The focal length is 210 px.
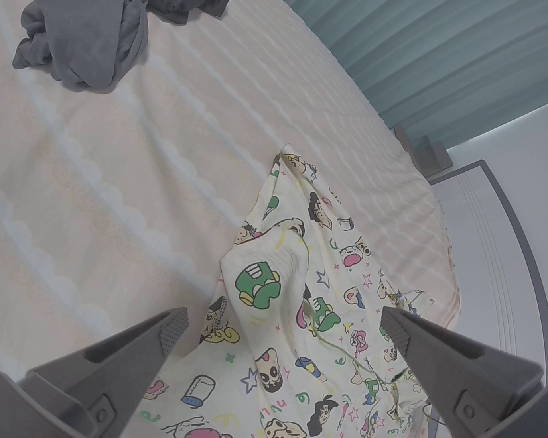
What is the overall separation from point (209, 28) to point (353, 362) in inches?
24.95

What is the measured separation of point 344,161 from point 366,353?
1.295 ft

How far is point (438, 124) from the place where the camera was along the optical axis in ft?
3.817

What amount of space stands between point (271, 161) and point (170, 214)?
162mm

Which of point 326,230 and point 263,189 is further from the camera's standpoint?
point 326,230

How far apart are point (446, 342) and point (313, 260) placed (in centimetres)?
22.4

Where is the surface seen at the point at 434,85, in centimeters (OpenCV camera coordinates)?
(106.6, -87.9, 97.1)

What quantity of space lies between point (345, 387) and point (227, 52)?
0.582 meters

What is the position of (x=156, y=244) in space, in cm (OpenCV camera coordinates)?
(-10.1, 2.3, 16.4)

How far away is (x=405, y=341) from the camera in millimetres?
69

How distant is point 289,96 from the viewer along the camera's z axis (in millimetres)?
388

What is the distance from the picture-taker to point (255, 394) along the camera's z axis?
162 mm

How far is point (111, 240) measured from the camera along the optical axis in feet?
0.462

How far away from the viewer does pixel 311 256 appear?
0.890 feet

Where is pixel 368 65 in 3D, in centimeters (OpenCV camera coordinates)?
(61.2, -99.7, 105.7)

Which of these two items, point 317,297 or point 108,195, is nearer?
point 108,195

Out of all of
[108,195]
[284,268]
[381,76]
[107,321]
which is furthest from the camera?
[381,76]

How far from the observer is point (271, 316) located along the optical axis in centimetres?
20.1

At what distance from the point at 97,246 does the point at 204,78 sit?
0.256 metres

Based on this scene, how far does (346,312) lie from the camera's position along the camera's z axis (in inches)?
10.71

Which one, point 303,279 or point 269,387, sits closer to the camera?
point 269,387

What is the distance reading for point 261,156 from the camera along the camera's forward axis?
27.7 centimetres

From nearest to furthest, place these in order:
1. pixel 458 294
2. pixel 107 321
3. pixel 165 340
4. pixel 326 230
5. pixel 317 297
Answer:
pixel 165 340
pixel 107 321
pixel 317 297
pixel 326 230
pixel 458 294
